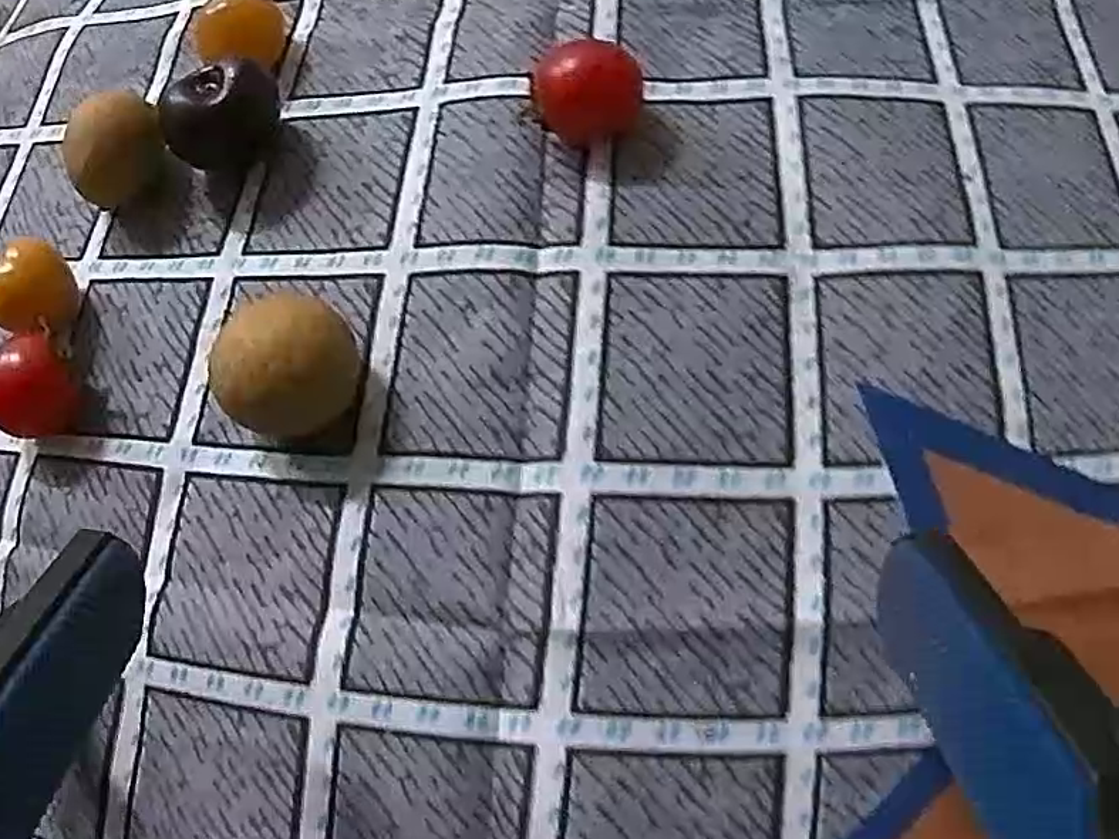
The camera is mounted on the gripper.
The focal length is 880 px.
grip width for the tan round fruit located at 287,369: 1.0 inches
